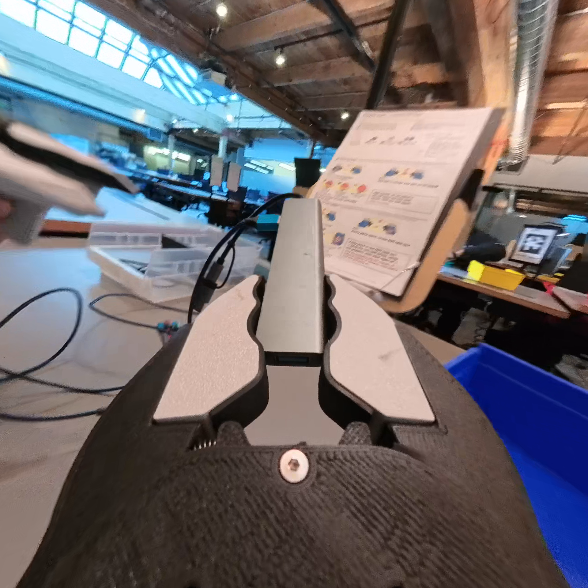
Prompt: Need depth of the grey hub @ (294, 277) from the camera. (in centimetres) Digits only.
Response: 11.9

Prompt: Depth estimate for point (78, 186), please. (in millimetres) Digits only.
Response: 172

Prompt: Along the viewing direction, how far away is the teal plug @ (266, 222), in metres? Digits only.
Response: 0.175

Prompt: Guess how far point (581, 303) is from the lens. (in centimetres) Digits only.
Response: 119.1

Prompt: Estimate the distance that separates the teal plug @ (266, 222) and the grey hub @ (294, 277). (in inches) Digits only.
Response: 2.9

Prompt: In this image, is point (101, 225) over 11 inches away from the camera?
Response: Yes

